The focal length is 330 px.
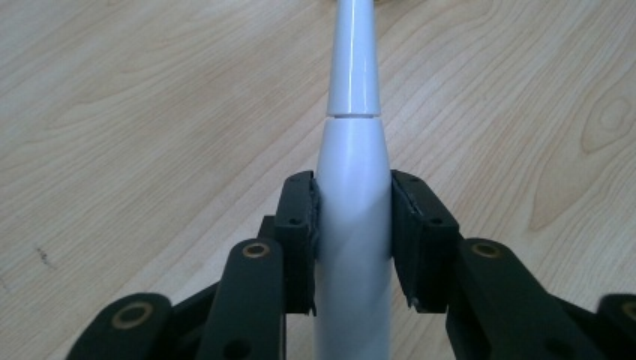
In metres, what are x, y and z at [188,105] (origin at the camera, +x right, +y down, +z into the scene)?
(-0.077, -0.044, 0.191)

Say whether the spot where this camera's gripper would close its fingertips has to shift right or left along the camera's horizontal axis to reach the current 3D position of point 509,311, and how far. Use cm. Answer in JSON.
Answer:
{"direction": "right", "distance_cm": 2.2}

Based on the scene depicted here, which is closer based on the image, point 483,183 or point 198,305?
point 198,305

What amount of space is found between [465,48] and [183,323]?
8.20 inches

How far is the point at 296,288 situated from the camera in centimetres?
7.8

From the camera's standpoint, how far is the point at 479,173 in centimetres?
17.4

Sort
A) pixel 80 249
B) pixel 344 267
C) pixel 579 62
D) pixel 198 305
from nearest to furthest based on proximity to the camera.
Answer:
pixel 198 305 < pixel 344 267 < pixel 80 249 < pixel 579 62

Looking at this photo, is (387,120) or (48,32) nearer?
(387,120)

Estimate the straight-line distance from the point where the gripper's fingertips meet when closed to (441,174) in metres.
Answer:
0.083

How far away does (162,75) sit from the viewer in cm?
19.8

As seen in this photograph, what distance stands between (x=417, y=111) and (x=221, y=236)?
128 mm

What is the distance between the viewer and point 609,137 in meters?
0.178

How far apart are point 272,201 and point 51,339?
12.3cm

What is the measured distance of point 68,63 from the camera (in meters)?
0.202

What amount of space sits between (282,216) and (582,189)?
17.3 cm

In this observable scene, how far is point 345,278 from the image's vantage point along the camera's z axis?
92 millimetres

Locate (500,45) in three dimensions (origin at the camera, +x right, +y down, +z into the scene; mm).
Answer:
(111, -82, 198)

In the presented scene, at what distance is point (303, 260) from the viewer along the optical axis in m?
0.076

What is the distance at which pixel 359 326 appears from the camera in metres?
0.094

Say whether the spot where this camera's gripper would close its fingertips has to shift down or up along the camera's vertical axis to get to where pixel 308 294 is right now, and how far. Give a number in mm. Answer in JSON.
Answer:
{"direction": "down", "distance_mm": 20}

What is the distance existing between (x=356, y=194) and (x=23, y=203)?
0.191 m

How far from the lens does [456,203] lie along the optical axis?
6.65 inches

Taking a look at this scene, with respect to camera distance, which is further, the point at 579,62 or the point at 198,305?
the point at 579,62

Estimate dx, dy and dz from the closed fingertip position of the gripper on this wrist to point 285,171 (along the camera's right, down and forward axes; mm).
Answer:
(-27, -12, 63)

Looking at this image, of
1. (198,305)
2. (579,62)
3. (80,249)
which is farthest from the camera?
(579,62)

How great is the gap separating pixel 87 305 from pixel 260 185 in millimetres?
102

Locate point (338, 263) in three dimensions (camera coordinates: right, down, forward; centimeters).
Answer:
(0.6, 2.3, 9.2)
